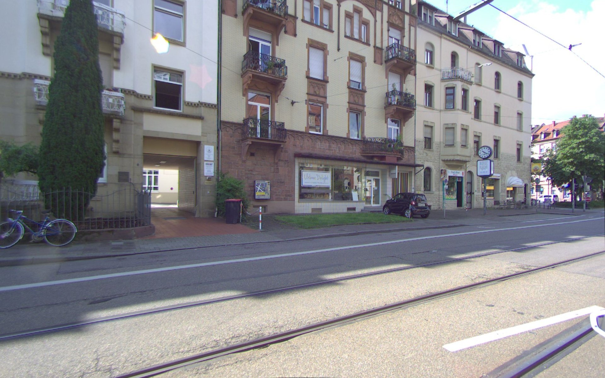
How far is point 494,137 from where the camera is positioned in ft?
109

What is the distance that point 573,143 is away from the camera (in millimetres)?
47013

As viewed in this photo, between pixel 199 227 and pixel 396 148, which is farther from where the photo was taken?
pixel 396 148

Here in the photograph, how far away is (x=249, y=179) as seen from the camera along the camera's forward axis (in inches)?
708

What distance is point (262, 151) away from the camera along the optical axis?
18419mm

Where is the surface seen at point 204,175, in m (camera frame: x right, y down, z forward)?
(-5.30, -0.78, 16.39)

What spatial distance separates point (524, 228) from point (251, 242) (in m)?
12.3

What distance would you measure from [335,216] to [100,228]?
985cm

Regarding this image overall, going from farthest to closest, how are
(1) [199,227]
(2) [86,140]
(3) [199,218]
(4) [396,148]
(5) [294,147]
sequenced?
1. (4) [396,148]
2. (5) [294,147]
3. (3) [199,218]
4. (1) [199,227]
5. (2) [86,140]

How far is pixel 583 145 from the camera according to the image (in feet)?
155

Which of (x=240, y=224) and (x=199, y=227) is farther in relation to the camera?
(x=240, y=224)

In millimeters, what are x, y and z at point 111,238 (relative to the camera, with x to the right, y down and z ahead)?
(-5689, 1328, 9115)

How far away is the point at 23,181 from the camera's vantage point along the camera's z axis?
37.7 ft

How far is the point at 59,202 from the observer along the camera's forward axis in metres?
9.03

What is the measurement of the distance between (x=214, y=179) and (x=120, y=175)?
4.38 meters

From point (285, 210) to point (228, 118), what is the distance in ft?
20.3

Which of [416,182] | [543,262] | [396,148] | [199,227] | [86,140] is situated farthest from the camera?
[416,182]

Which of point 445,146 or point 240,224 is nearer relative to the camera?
point 240,224

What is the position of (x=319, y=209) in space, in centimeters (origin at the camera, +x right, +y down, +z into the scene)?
(100, 121, 2069)

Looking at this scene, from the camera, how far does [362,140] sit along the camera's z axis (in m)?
22.7

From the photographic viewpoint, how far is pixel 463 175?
2962 centimetres

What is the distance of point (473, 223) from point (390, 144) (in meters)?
9.53

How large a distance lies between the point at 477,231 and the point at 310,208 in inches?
397
